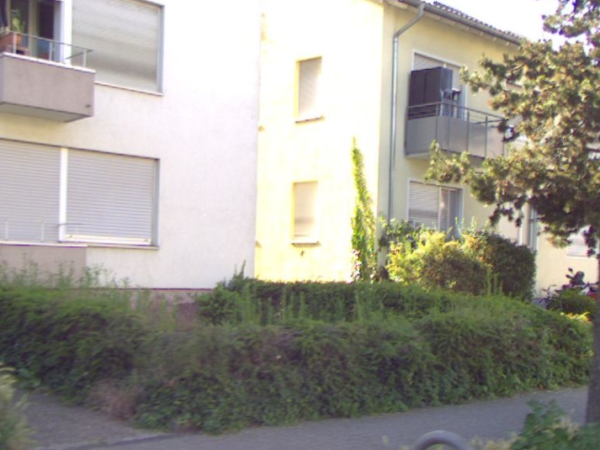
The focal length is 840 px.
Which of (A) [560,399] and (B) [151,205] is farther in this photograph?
(B) [151,205]

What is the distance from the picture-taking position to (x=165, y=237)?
15898 mm

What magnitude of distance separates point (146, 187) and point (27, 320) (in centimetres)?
718

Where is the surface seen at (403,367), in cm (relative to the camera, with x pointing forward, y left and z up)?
(921, -112, -150)

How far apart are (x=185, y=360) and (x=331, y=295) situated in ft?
24.9

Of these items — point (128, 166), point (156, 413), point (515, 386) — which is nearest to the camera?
point (156, 413)

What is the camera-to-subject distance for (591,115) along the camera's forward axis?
2106 cm

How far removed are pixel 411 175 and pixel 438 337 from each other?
38.6 ft

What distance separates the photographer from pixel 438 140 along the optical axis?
67.5ft

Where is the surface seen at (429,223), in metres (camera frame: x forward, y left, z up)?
(22.20, -3.32, 0.02)

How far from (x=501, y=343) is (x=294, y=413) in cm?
368

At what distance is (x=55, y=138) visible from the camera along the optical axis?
14.2 meters

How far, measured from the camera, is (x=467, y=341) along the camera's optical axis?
33.0 feet

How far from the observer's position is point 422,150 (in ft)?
68.9

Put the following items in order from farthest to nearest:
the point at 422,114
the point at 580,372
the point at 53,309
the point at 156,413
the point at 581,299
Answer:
the point at 581,299 → the point at 422,114 → the point at 580,372 → the point at 53,309 → the point at 156,413

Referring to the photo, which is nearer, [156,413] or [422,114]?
[156,413]

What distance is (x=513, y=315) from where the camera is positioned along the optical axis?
11085 millimetres

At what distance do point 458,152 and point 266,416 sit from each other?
1178cm

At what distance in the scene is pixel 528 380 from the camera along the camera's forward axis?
11.0m

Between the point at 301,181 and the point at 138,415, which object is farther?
the point at 301,181

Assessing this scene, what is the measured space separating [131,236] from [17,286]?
443 centimetres

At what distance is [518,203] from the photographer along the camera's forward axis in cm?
2011

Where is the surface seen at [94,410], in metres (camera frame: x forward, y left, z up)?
(7.56, 1.91, -1.66)
